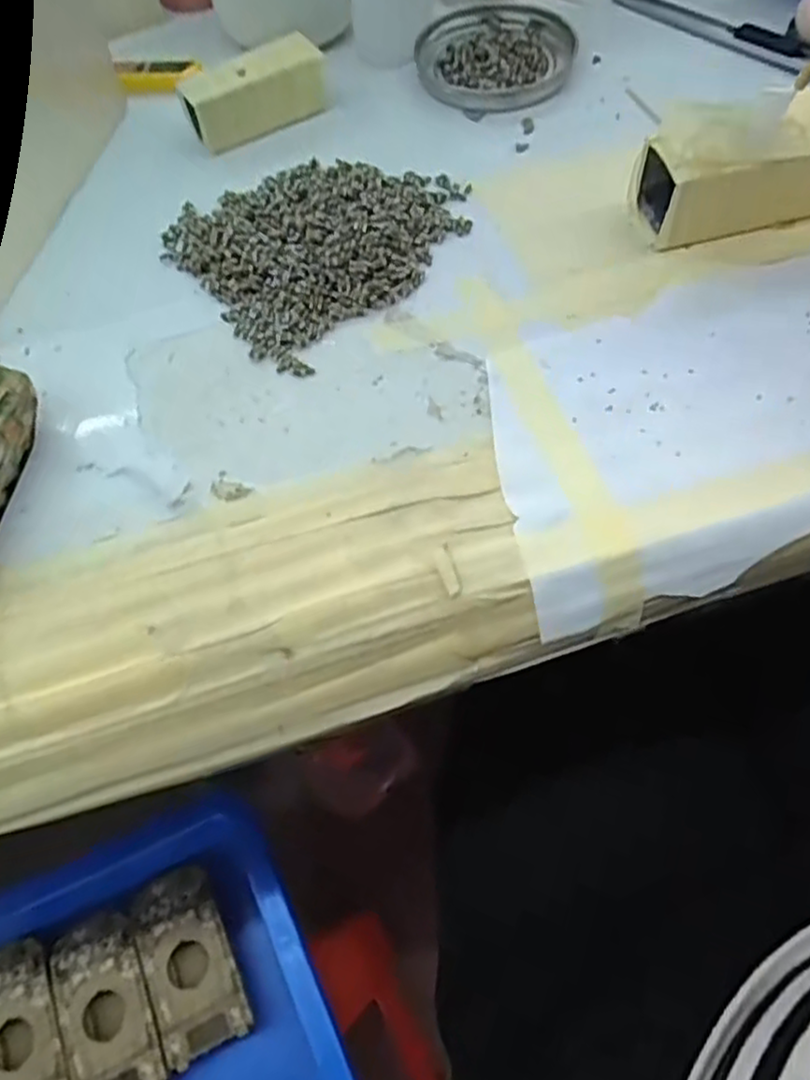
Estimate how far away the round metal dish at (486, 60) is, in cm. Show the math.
Edges: (414, 55), (576, 55)
Real span ≈ 8.2 cm
Span in pixels = 576 - 414 = 162 px
Focal length ≈ 730 px
Distance = focal length * real span / span in pixels = 730 * 8.2 / 162 = 37.0 cm
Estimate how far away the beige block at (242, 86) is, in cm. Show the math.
Edges: (186, 112), (324, 57)
Real span ≈ 6.9 cm
Span in pixels = sqrt((324 - 186)^2 + (112 - 57)^2) = 149 px
Distance = focal length * real span / span in pixels = 730 * 6.9 / 149 = 33.8 cm
